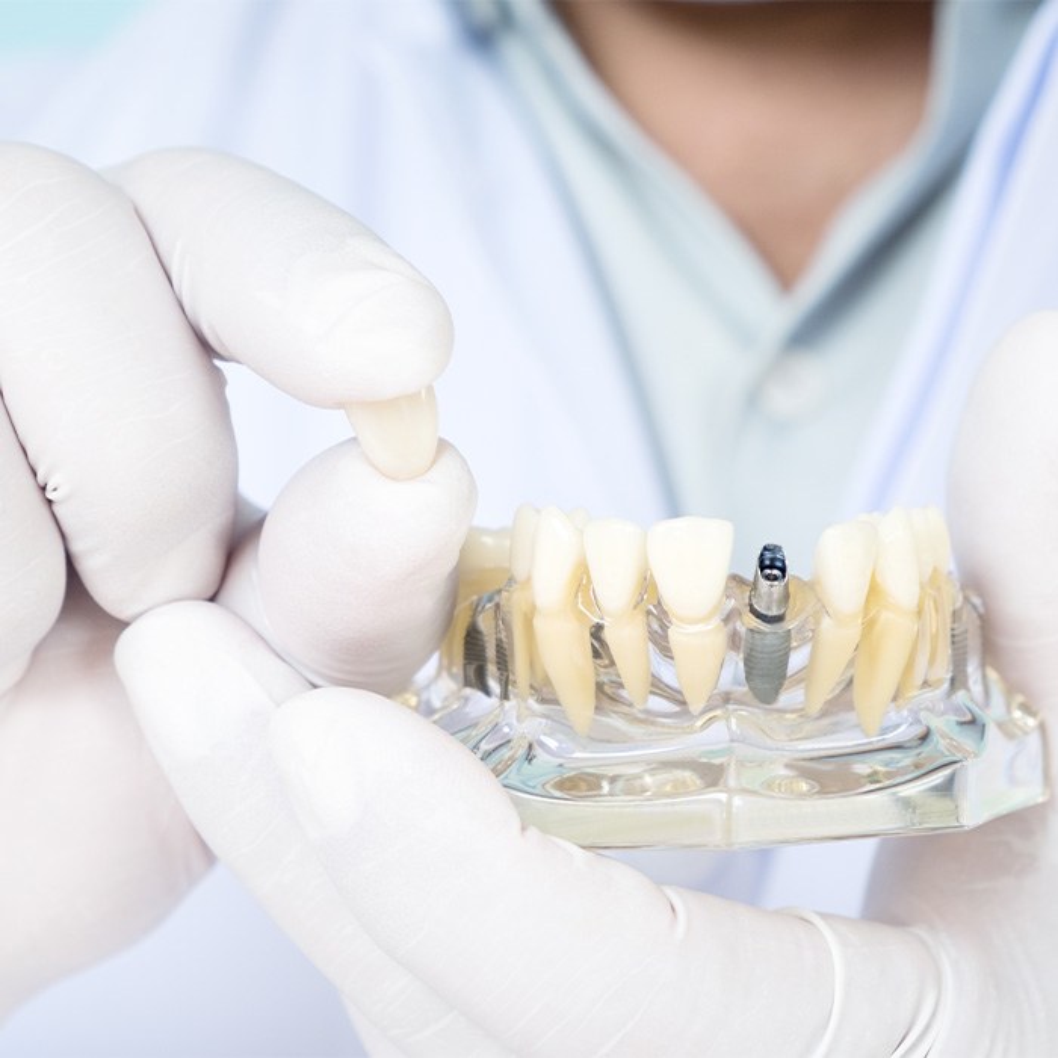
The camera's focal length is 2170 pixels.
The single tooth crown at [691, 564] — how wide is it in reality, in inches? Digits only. 0.3
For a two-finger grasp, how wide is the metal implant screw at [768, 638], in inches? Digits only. 0.2
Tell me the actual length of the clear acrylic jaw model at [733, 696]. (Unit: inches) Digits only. 2.8
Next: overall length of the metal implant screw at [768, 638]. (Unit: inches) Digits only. 0.7
